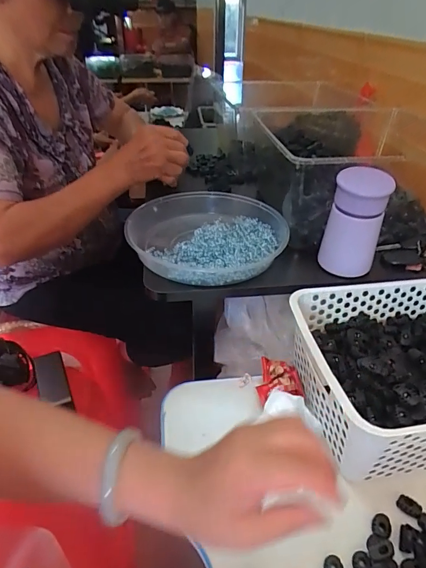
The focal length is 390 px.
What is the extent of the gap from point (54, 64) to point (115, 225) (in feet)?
1.311

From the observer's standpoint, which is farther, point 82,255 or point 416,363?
point 82,255

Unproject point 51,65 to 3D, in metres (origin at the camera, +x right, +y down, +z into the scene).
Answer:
(-0.362, -0.489, 0.880)

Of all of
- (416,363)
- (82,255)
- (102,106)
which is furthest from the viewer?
(102,106)

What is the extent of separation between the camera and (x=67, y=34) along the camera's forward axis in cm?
74.4

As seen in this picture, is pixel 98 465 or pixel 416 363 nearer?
pixel 98 465

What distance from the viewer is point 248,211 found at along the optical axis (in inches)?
26.90

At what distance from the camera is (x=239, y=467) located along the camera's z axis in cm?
26.1

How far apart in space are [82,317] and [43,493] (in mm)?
553

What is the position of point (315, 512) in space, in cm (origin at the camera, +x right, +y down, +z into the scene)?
(7.0, 15.6, 26.8)

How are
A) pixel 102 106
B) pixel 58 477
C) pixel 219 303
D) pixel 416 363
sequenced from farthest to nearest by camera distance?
pixel 102 106, pixel 219 303, pixel 416 363, pixel 58 477

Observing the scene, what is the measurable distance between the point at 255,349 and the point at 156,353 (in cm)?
34.6

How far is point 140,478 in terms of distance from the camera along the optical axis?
0.292m

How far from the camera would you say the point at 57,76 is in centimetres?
89.0

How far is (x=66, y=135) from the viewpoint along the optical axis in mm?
861

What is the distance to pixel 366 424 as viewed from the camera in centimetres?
34.3

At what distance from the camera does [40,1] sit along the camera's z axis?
0.711m

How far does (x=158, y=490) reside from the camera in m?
0.286

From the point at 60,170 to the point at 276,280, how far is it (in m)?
0.510

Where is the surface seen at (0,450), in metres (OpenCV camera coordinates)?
(-0.173, 0.136, 0.321)

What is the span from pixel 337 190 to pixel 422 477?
35.0 centimetres

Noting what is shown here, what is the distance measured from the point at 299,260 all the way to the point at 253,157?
1.240 feet

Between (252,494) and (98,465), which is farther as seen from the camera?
(98,465)
